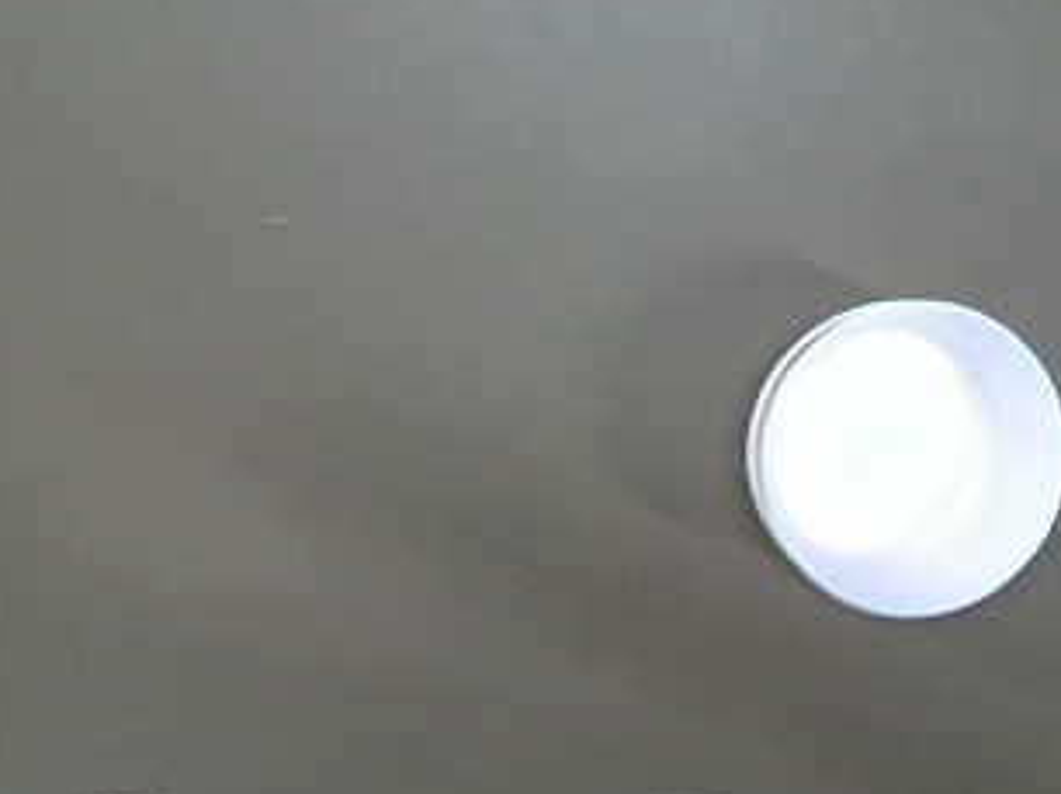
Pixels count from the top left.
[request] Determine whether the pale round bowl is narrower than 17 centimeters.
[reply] Yes.
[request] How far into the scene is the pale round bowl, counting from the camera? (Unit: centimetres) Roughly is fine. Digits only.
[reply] 55
